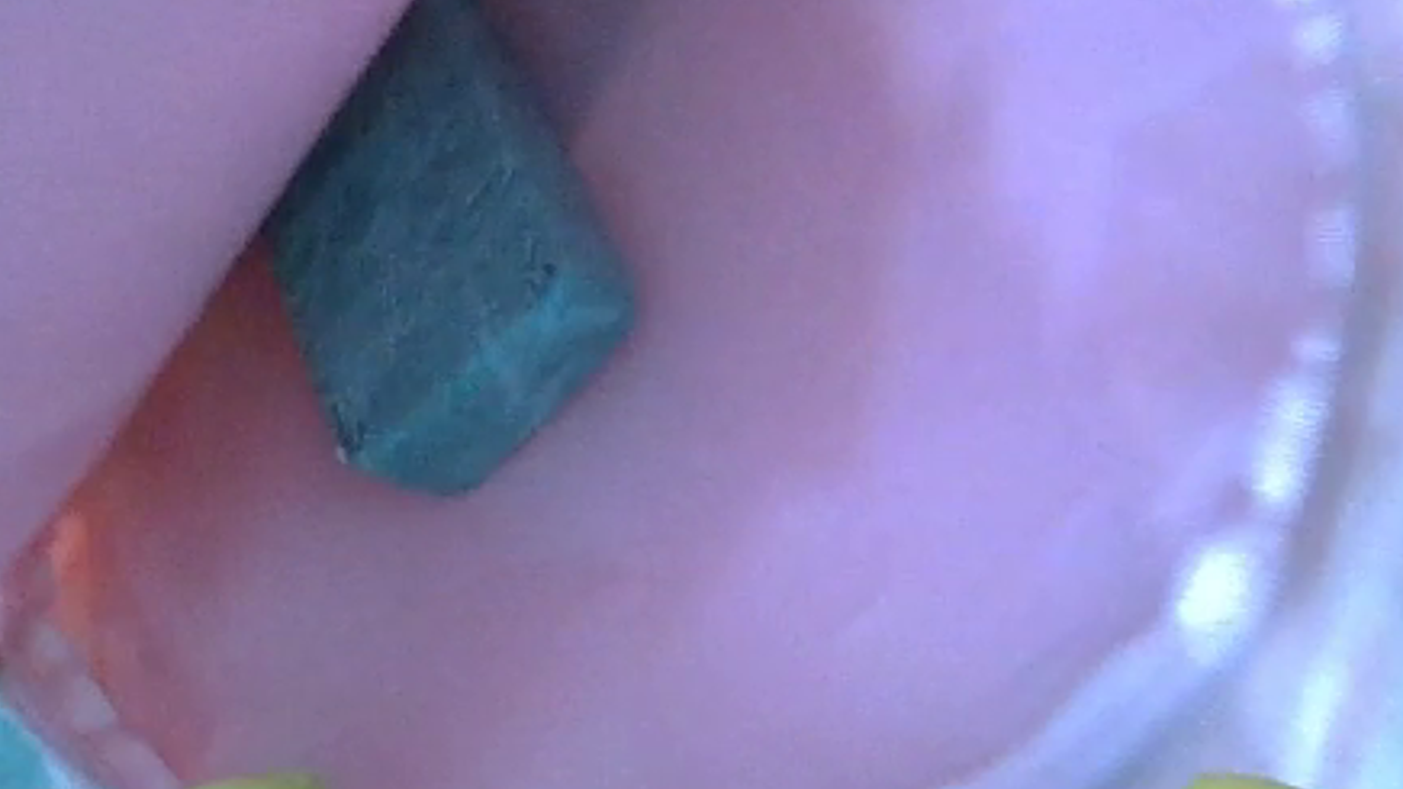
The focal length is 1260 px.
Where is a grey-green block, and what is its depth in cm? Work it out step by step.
Position in the image: (455, 278)
Opposite edges: (294, 325), (570, 167)
Apparent size = √((570 − 294)² + (325 − 167)²) = 318 px
Real size ≈ 6.9 cm
Distance = focal length × real size / apparent size = 1260 × 6.9 / 318 = 27.3 cm
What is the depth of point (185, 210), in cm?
21.8
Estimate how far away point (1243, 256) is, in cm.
18.5
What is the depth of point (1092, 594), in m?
0.192
